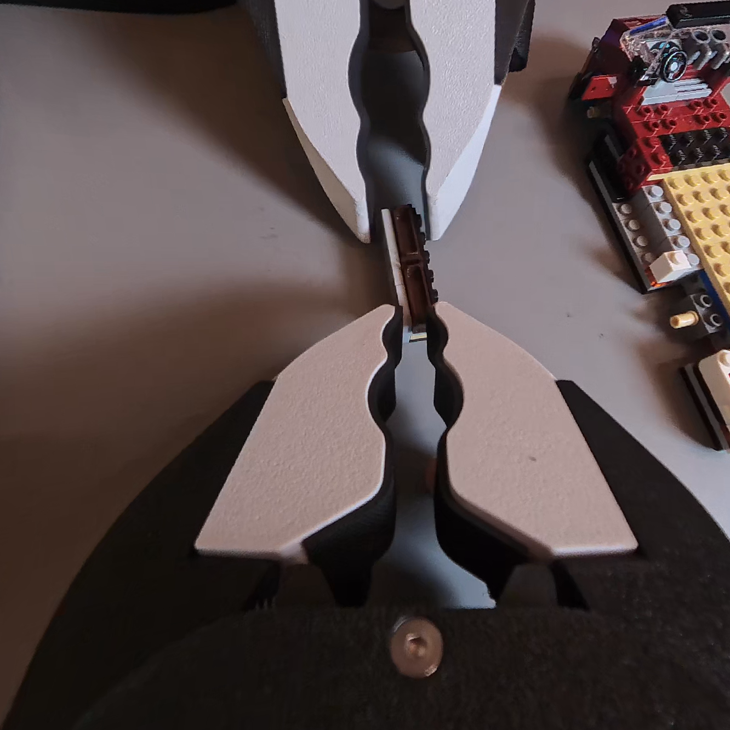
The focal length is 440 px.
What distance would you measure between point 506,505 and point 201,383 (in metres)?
0.121

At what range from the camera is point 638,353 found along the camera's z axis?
0.158 meters

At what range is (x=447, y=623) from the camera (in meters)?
0.053

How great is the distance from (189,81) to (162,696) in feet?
0.748

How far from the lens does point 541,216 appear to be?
17.7 cm

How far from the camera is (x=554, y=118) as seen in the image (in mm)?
193

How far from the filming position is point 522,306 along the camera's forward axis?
0.166 metres

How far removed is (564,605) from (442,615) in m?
0.020

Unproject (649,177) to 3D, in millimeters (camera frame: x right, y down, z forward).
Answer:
(114, -74, 156)

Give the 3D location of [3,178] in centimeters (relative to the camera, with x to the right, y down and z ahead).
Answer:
(-13.7, -7.4, 18.7)

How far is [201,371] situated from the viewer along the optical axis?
0.162 metres

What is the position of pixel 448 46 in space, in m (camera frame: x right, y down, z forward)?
(0.027, -0.100, 0.129)

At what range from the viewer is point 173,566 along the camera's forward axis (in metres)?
0.067

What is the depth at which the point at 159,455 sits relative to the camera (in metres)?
0.154

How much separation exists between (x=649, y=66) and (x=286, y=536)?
196mm

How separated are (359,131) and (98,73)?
0.450 ft

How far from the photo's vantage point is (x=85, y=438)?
6.16 inches
